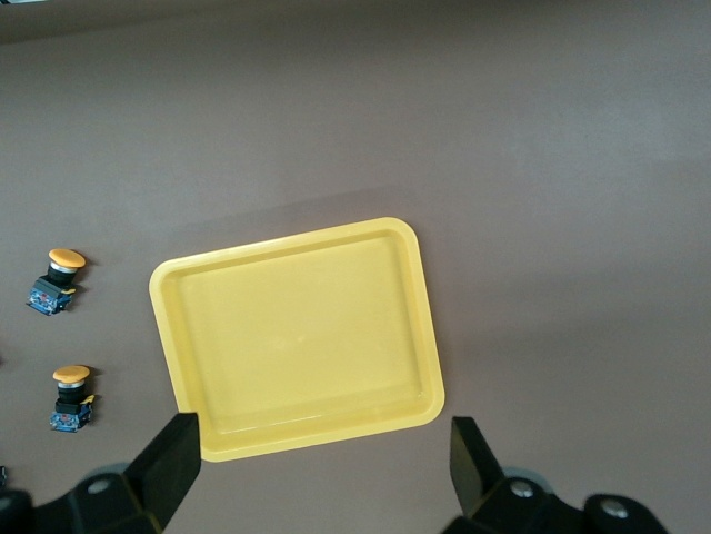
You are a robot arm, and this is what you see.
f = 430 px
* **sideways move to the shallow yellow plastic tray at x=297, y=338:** 6.5 cm to the left
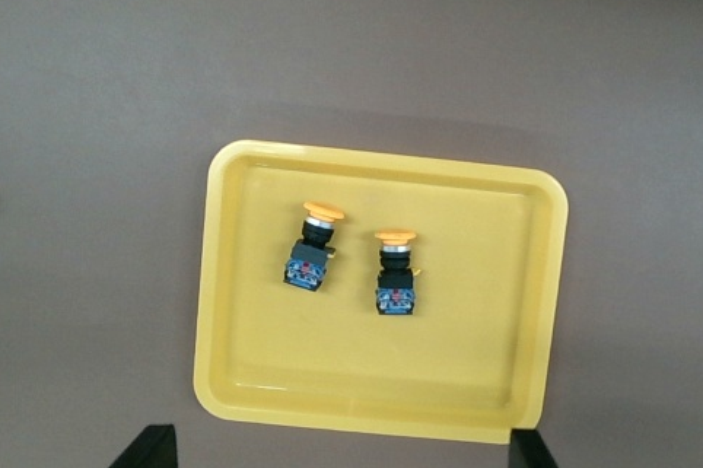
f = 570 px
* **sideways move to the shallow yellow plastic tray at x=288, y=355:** 8.4 cm to the left
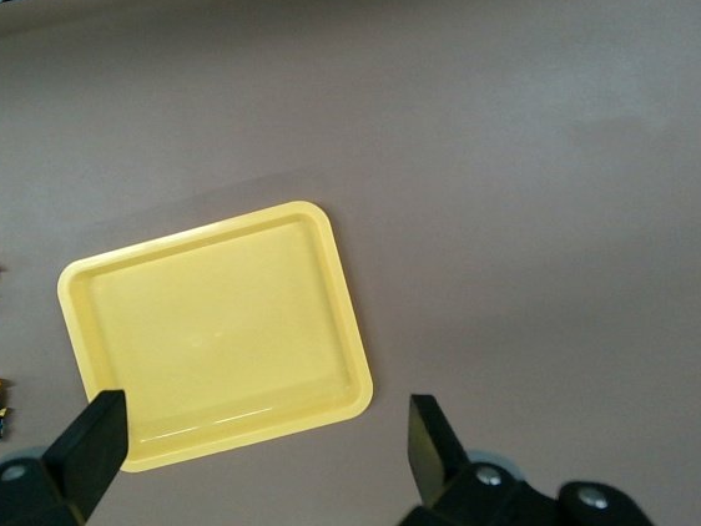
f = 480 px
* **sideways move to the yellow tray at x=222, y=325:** 8.7 cm to the left
